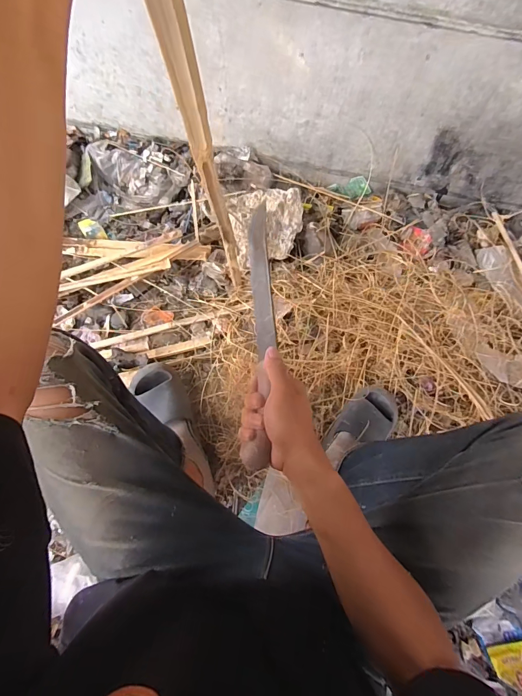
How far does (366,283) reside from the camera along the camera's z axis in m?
0.994

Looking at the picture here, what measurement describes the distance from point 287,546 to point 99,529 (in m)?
0.252

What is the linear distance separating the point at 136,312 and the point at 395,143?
819 mm

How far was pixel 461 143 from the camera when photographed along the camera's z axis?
3.023 feet

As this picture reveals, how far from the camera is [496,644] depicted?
0.721 metres

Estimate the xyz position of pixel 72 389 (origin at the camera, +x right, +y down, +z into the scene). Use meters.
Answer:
(-0.226, 0.050, 0.428)

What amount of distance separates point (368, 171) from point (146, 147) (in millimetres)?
657

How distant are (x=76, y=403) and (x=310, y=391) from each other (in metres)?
0.554

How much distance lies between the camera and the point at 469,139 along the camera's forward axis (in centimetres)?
90.9

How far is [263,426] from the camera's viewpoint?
397 mm

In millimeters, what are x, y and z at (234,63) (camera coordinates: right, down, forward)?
(-63, -674, 845)

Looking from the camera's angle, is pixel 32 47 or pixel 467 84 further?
pixel 467 84

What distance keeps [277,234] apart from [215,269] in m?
0.195

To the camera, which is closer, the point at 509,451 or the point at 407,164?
the point at 509,451

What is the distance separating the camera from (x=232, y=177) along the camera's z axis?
41.25 inches

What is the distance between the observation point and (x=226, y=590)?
416 mm

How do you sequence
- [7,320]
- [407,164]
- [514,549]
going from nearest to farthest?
[7,320] → [514,549] → [407,164]

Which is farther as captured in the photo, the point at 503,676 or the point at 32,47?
the point at 503,676

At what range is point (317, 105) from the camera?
0.897m

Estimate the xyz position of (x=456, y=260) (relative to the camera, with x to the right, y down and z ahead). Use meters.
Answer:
(0.573, -0.258, 1.049)

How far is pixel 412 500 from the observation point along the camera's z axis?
0.450m

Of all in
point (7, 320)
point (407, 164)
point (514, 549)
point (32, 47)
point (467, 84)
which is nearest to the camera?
point (32, 47)

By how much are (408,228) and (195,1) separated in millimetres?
753
